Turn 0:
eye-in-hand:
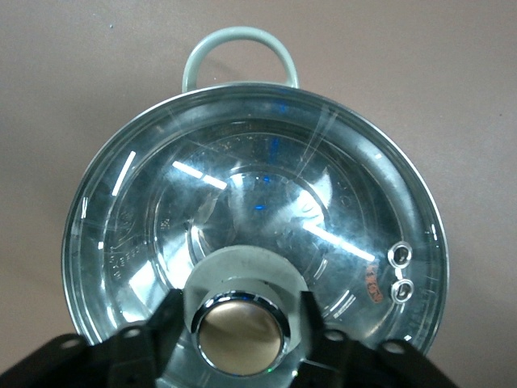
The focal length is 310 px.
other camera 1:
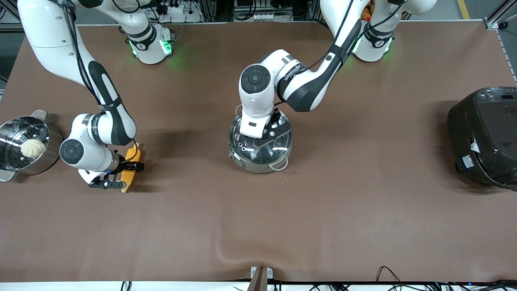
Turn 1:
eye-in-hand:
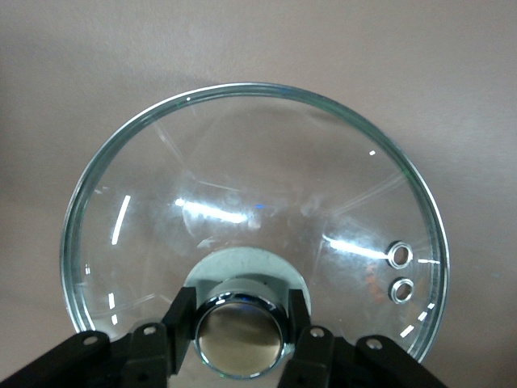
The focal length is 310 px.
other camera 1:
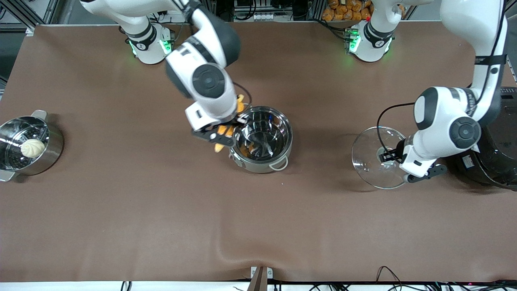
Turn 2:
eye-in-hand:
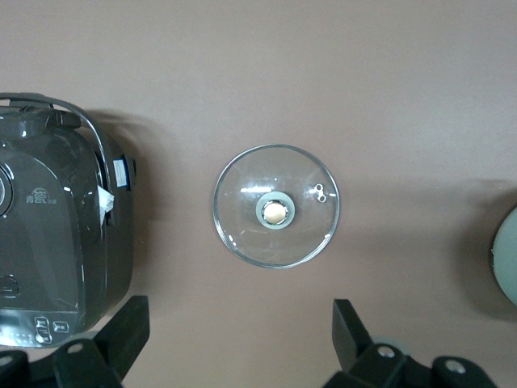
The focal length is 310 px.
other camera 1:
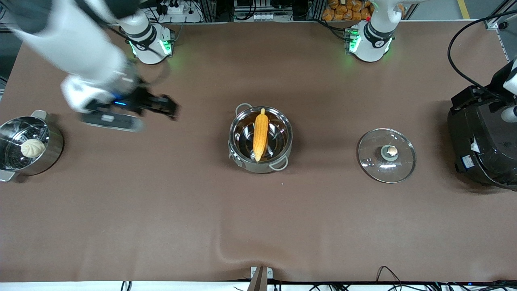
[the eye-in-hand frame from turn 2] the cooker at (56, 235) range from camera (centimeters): 42.3
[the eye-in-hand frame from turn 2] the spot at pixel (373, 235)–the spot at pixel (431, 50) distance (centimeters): 34.5
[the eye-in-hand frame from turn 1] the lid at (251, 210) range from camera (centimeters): 26.8
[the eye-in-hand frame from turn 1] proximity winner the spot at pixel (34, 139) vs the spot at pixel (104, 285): spot at pixel (104, 285)
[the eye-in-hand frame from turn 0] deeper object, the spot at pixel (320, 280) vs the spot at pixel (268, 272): spot at pixel (320, 280)
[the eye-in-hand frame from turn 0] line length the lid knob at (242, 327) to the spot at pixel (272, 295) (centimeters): 1.9
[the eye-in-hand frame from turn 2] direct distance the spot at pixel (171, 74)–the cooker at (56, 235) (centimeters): 34.1
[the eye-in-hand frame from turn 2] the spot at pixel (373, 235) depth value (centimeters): 59.9
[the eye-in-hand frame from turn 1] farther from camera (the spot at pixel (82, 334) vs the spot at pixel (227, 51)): spot at pixel (227, 51)
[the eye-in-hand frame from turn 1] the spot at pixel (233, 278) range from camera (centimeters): 15.9
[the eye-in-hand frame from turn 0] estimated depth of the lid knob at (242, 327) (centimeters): 14.2
